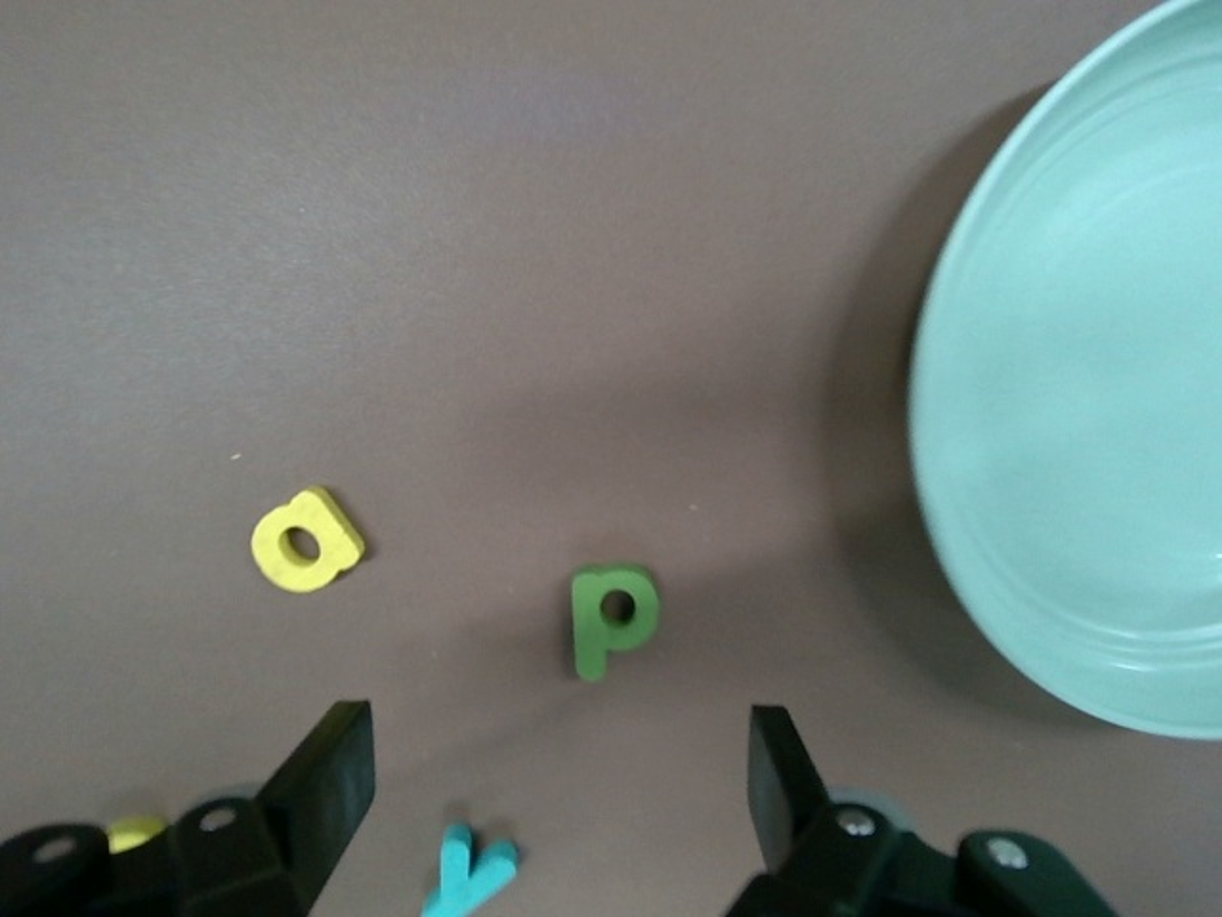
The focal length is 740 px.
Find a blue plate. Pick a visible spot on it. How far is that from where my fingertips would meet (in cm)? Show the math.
Where the fingertips would meet: pixel (567, 730), depth ≈ 16.4 cm
Blue plate: pixel (1066, 419), depth ≈ 20.7 cm
Ahead = object depth - fingertip depth = 20.7 - 16.4 = 4.3 cm
Right of the fingertips ≈ 13.8 cm
Down from the fingertips ≈ -7.2 cm
Distance = √(ahead² + right² + down²) = √(4.3² + 13.8² + (-7.2)²) = 16.1 cm
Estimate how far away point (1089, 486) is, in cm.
21.1
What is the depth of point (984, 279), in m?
0.197
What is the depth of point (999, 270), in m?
0.197
